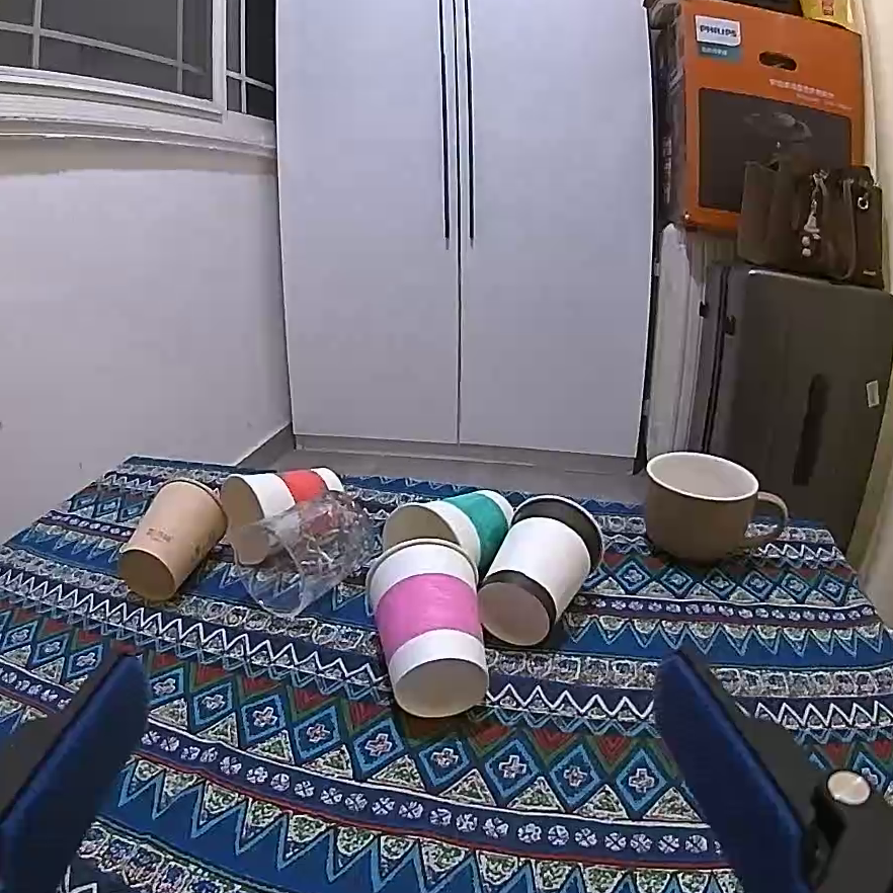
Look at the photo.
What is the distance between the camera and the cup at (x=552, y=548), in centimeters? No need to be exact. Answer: approx. 40 centimeters
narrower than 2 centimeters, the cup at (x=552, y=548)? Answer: no
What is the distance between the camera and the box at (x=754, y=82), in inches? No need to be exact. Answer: approx. 36 inches
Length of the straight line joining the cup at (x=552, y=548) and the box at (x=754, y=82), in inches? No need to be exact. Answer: approx. 48 inches
